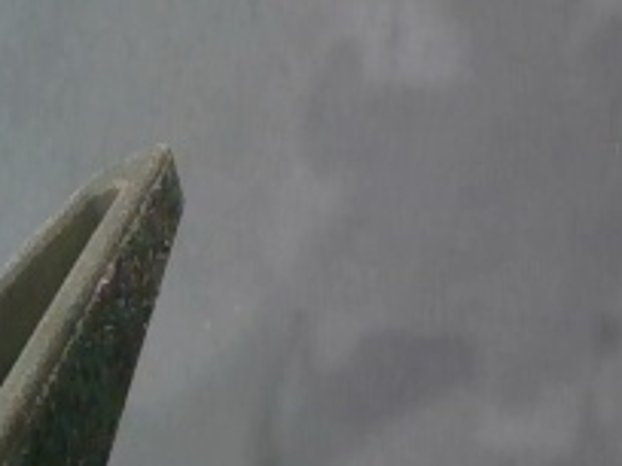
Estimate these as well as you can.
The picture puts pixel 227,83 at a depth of 328 millimetres.
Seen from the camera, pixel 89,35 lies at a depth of 332 millimetres.
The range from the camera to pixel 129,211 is 114 millimetres.
